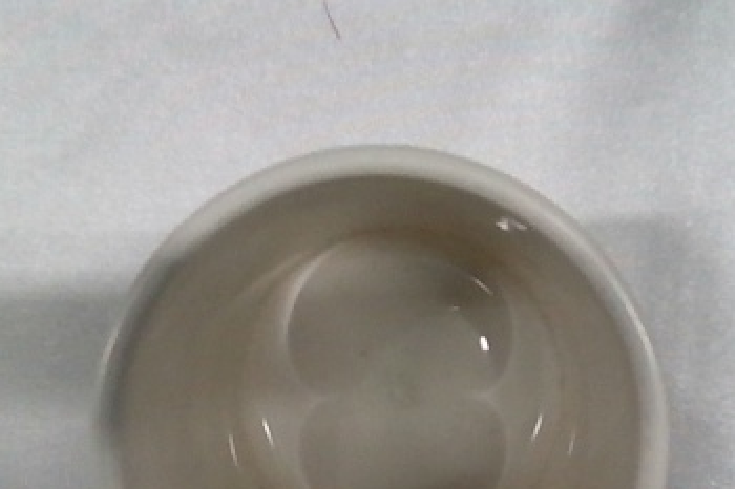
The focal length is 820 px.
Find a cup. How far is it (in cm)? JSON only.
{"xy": [385, 424], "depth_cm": 21.7}
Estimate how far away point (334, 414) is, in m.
0.217
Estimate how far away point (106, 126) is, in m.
0.216
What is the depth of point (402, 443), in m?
0.217
